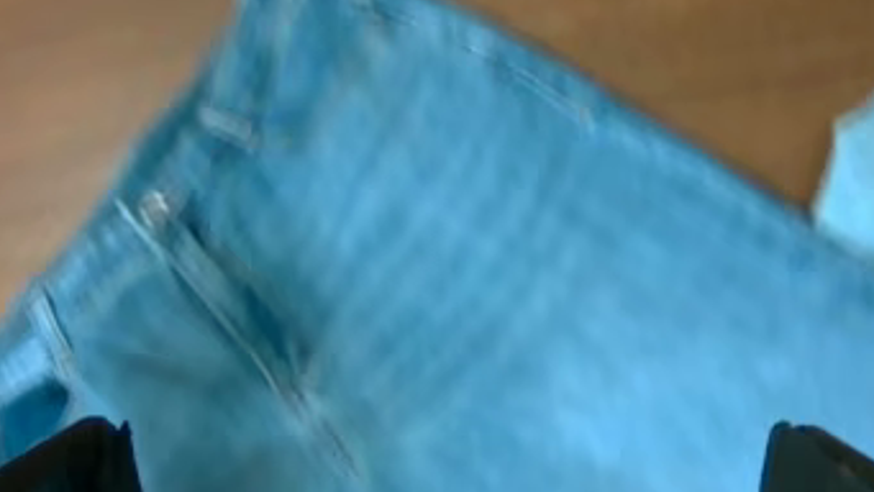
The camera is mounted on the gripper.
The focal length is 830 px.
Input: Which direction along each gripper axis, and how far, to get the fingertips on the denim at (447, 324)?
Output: Left: 0.3 cm, down: 17.8 cm and forward: 27.2 cm.
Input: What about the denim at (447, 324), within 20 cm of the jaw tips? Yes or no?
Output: No.
